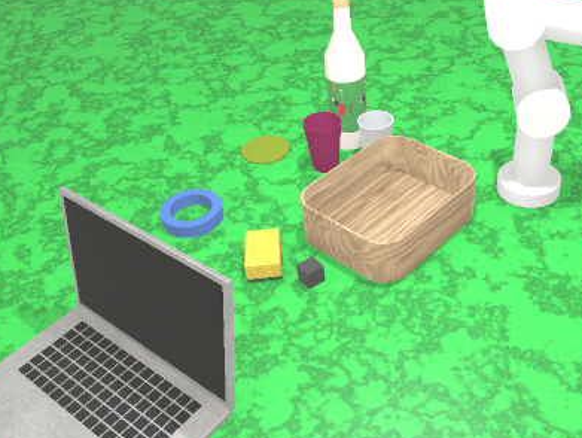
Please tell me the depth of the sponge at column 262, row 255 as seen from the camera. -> About 42.8 inches
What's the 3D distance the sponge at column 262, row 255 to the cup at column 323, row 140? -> About 11.0 inches
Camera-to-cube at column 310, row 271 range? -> About 41.5 inches
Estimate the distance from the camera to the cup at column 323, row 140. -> About 49.2 inches
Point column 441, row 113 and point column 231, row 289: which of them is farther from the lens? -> Point column 441, row 113
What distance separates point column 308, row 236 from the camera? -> About 45.0 inches
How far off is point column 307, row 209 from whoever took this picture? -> About 43.3 inches
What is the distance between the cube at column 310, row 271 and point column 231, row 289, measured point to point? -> About 10.6 inches
